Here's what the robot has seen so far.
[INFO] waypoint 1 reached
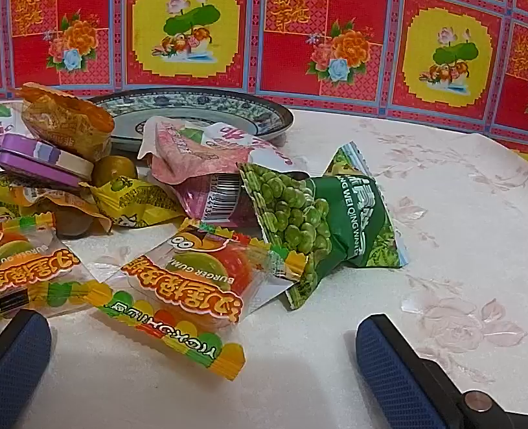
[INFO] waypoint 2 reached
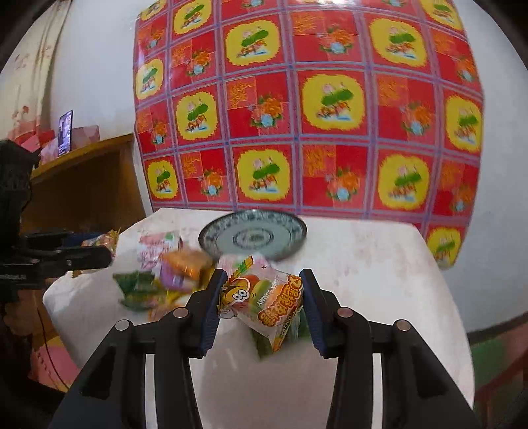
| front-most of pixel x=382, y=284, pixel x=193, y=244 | pixel x=382, y=284 |
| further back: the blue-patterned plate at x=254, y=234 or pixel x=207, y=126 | pixel x=207, y=126 |
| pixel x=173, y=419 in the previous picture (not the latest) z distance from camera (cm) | 9.2 |
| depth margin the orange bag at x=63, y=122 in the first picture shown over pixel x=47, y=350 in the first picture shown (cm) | 4.6 |
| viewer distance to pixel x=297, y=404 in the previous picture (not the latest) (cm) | 10.1 |
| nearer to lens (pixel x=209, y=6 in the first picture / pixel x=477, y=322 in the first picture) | pixel x=477, y=322 in the first picture |
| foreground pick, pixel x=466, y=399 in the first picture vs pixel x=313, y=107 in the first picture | pixel x=466, y=399 in the first picture |
